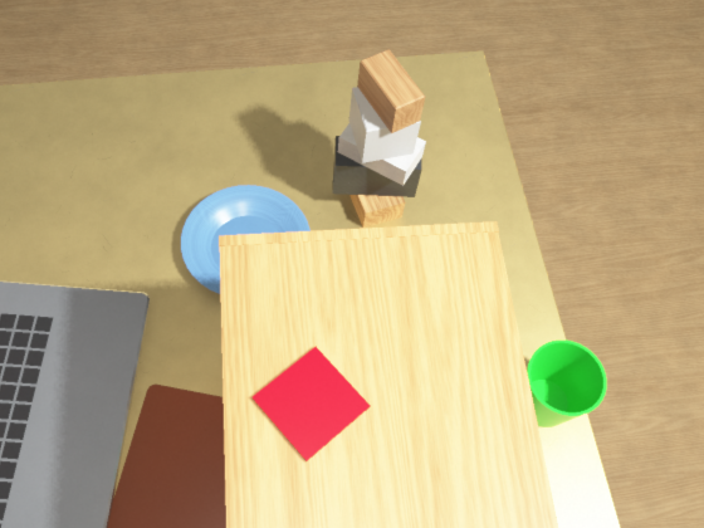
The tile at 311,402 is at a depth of 0.563 m.
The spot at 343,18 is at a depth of 2.143 m.
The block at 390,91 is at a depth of 0.749 m.
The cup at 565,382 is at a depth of 0.834 m.
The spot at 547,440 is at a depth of 0.821 m.
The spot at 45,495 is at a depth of 0.751 m.
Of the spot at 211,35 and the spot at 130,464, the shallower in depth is the spot at 130,464.
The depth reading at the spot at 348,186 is 0.889 m.
